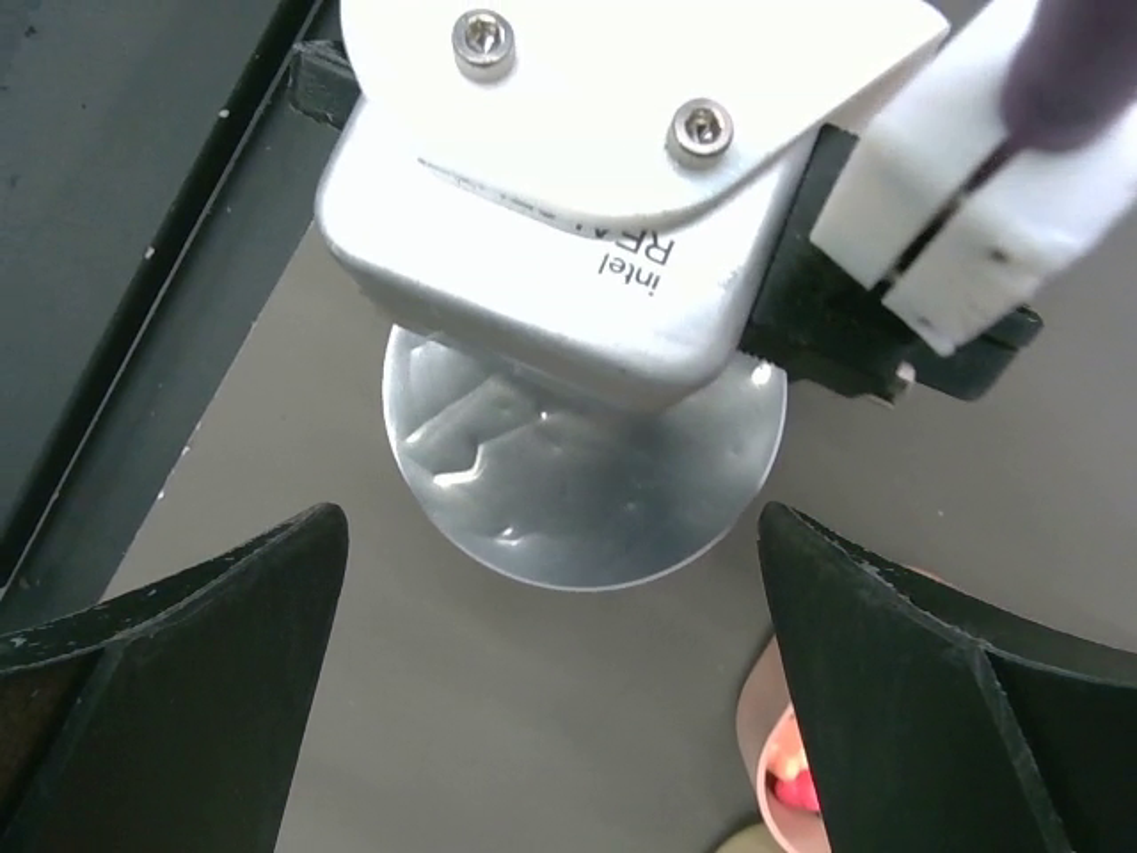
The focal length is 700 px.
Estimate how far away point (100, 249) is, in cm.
23.2
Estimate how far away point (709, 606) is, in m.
0.254
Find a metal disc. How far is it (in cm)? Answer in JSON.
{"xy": [565, 493], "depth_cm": 14.8}
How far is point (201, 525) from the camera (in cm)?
24.9
